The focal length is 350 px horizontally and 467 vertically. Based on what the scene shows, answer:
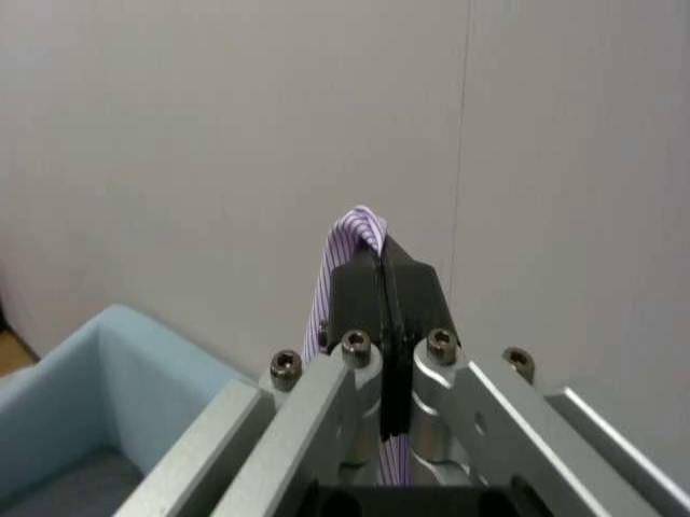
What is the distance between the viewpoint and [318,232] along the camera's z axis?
0.68 metres

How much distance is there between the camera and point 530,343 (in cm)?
50.2

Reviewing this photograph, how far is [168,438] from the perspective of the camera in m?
1.01

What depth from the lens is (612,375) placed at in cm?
45.4

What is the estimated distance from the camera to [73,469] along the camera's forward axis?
3.914 feet

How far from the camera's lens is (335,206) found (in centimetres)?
64.8
